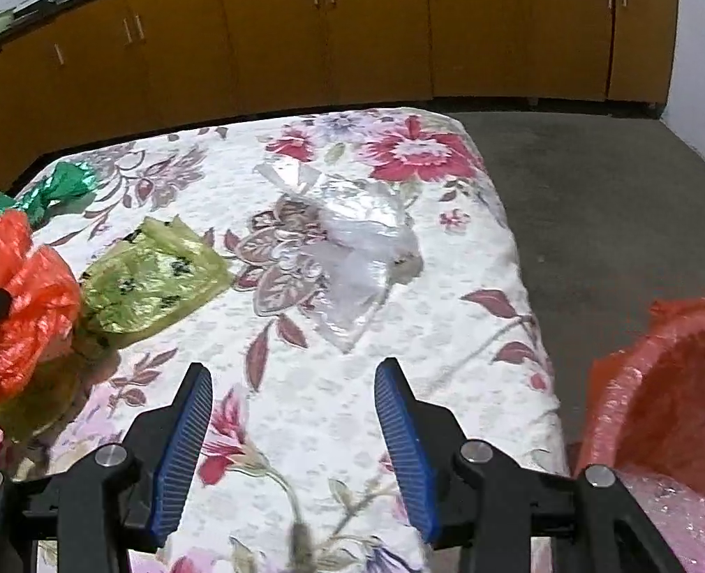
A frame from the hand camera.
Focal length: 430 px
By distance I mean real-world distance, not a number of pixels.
The distance from the point at <533, 98> to the point at <323, 421> is 174.3 centimeters.
The distance from the point at <613, 224> to the point at <465, 244> is 104.8 centimeters.
The distance from the point at <320, 1> to the point at <218, 447> is 154.5 centimeters.
In the depth comparison of the point at <533, 98> and the point at <465, 244>, the closer one is the point at <465, 244>.
